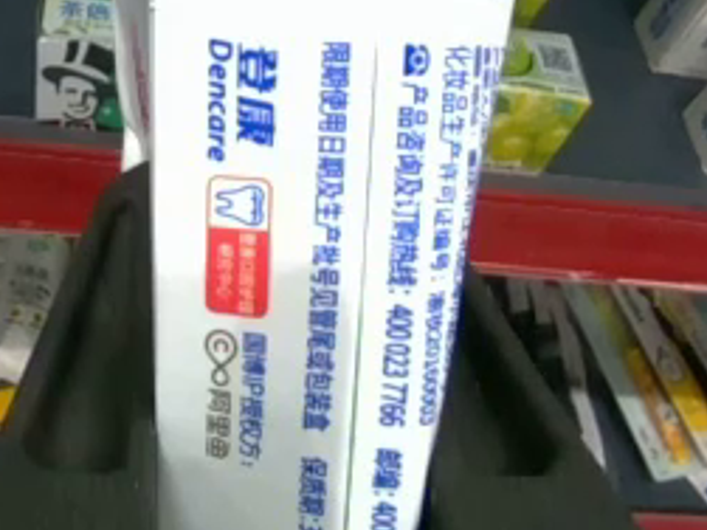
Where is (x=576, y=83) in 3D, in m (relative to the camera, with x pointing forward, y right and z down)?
(0.387, 0.085, -0.073)

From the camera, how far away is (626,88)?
1.556 ft

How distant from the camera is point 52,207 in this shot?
0.365m

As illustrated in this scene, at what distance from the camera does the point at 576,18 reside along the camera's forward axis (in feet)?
1.631

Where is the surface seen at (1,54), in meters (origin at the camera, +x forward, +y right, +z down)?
(0.370, -0.151, -0.090)

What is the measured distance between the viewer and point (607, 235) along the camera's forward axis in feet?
1.429

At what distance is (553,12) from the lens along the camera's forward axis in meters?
0.495

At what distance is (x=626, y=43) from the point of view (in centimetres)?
49.6

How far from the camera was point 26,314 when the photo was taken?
70.8 centimetres

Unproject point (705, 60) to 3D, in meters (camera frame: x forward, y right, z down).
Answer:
(0.486, 0.167, -0.100)

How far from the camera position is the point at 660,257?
0.451 meters

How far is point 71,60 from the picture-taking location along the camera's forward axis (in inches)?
12.94
